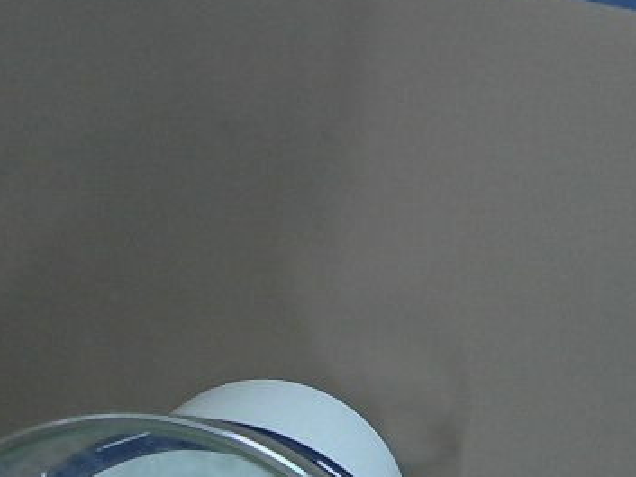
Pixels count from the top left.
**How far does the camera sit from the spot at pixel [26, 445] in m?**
Around 0.205m.

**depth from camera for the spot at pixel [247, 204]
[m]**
Around 0.287m.

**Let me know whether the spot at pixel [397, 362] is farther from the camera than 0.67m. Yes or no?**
No.

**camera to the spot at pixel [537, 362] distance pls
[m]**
Around 0.278m.

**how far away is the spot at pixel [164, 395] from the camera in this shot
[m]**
Around 0.290m.

